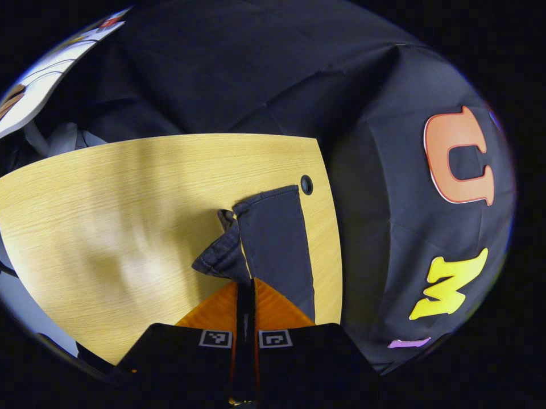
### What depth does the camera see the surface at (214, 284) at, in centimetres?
about 24.3 centimetres

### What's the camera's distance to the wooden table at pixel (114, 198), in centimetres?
about 15.7 centimetres

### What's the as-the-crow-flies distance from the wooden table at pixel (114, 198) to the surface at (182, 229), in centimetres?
about 10.6 centimetres

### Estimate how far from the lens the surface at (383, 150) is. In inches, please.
about 15.4 inches

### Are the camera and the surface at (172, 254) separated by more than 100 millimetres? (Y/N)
Y

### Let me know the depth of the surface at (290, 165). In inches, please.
about 16.4 inches

